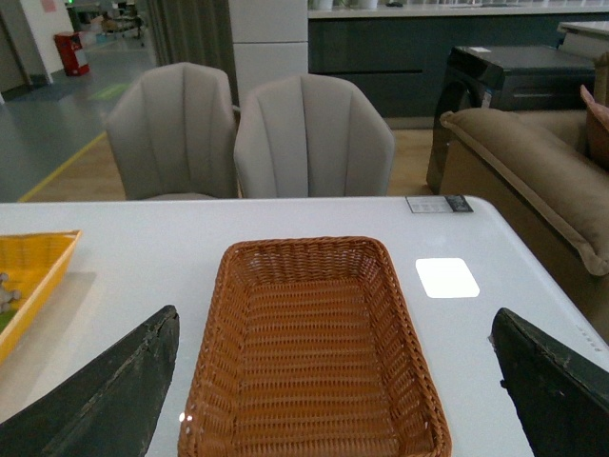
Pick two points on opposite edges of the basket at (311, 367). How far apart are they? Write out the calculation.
Real size ≈ 23.8 cm
Edge pixels: (201, 347), (420, 347)
Size in pixels = 420 − 201 = 219 px
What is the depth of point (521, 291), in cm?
60.7
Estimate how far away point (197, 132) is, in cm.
133.6
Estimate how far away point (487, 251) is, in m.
0.694
